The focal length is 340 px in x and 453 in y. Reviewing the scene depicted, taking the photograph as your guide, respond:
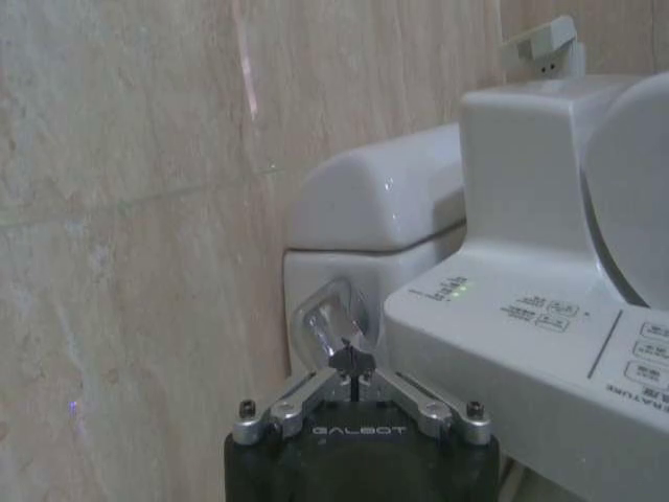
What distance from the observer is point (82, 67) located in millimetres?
245

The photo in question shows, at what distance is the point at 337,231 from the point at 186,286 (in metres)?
0.130

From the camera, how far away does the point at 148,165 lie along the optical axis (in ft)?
0.877

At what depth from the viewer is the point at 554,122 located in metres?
0.183

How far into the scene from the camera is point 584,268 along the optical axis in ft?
0.597

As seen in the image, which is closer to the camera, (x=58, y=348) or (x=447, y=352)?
(x=447, y=352)

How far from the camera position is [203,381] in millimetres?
289

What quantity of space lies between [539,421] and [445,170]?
190 millimetres

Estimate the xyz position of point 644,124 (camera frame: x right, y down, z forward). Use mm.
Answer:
(145, -46, 157)

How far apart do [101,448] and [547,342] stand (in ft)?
0.932

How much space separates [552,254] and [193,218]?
0.263 meters

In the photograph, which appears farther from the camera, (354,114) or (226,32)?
(354,114)

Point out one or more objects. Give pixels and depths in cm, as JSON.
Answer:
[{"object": "chrome flush lever", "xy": [325, 319], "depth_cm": 21.3}]

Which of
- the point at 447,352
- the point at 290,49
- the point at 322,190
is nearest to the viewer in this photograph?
the point at 447,352

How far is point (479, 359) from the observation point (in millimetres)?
144

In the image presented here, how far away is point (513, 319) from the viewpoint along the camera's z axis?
0.520ft

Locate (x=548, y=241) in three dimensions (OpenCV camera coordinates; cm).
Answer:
(12.3, -0.7, 19.5)

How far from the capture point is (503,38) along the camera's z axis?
0.737 m
